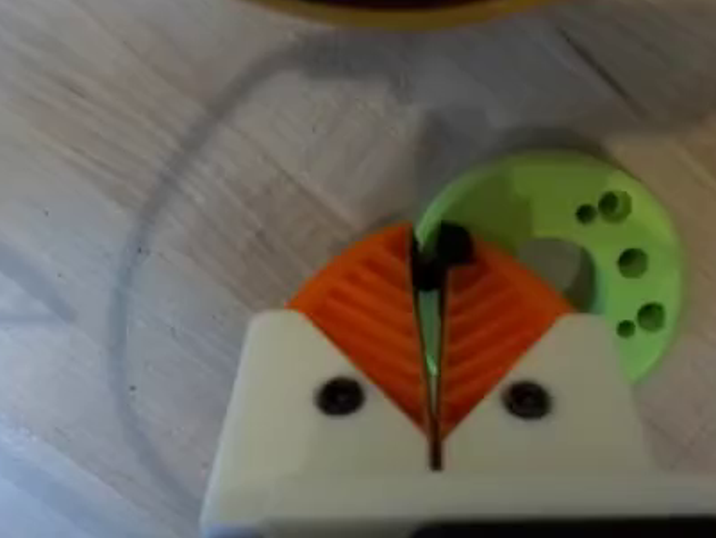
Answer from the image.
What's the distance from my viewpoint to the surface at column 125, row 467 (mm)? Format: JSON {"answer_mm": 249}
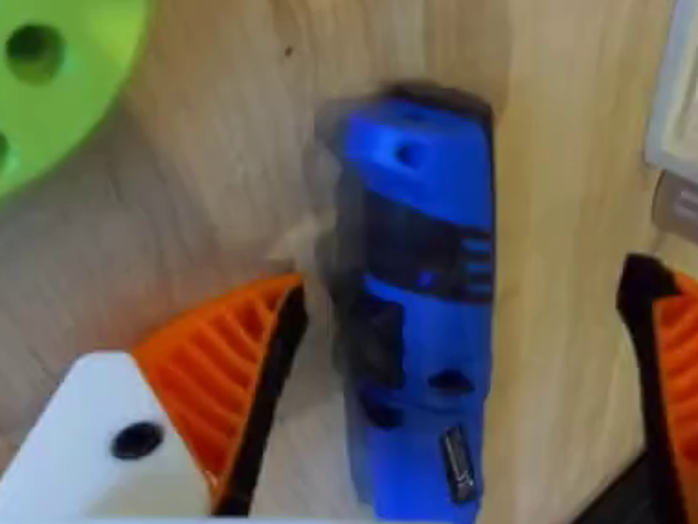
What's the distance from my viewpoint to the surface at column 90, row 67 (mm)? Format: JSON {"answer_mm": 127}
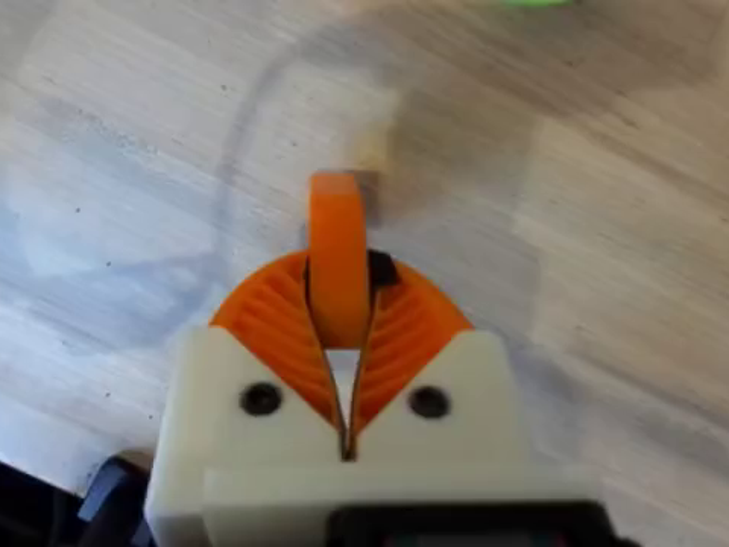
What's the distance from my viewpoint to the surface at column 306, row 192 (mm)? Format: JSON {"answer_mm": 260}
